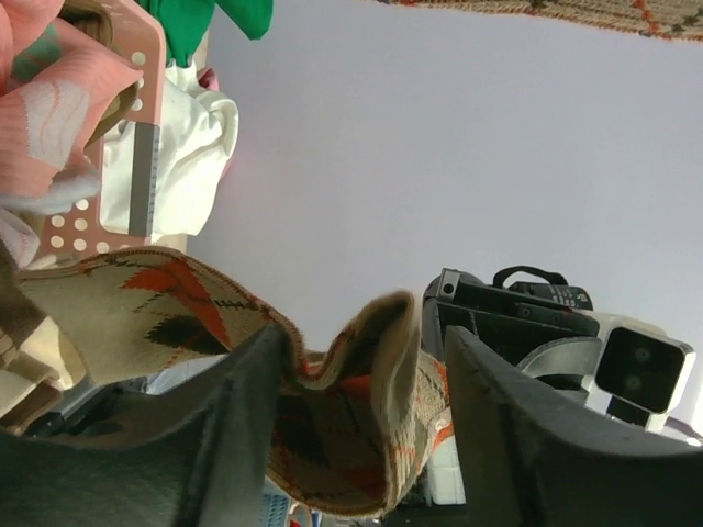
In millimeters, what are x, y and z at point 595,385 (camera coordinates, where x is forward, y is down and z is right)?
(287, 75, 150)

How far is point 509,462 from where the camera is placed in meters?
0.07

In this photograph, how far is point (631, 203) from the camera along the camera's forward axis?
0.81 meters

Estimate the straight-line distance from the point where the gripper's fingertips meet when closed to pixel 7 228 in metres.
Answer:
0.15

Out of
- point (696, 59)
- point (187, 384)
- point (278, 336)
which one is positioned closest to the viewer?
point (187, 384)

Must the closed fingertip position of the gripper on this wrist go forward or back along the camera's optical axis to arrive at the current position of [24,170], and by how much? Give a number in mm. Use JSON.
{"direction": "forward", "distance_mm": 48}

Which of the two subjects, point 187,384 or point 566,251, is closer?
point 187,384

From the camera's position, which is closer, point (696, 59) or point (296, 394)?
point (296, 394)

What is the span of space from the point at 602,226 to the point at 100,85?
80.2 centimetres

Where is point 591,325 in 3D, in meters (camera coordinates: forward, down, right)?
(0.266, 0.035, 0.137)

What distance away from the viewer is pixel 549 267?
2.703ft

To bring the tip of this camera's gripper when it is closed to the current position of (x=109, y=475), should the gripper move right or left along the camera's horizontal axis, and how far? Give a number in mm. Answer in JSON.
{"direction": "left", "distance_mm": 28}

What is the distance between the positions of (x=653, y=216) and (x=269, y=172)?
66.4cm

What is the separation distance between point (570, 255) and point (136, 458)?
2.857 feet

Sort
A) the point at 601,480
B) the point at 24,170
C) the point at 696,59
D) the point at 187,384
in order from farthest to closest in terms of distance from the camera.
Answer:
1. the point at 696,59
2. the point at 24,170
3. the point at 187,384
4. the point at 601,480

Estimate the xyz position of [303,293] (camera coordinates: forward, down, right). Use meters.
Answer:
(0.821, 0.052, -0.082)

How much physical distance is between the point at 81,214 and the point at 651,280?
0.88 metres

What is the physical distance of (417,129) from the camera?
783 mm

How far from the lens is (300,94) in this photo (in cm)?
76.9

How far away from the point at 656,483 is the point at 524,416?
0.03 m

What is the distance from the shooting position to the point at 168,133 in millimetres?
480

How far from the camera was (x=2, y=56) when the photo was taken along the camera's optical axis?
19.7cm

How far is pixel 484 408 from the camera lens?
0.09 m

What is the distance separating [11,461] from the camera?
0.04 meters

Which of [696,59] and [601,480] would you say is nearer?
[601,480]

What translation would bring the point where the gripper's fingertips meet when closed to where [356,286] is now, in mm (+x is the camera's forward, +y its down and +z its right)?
(672, 20, 6)

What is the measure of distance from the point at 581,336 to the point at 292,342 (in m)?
0.19
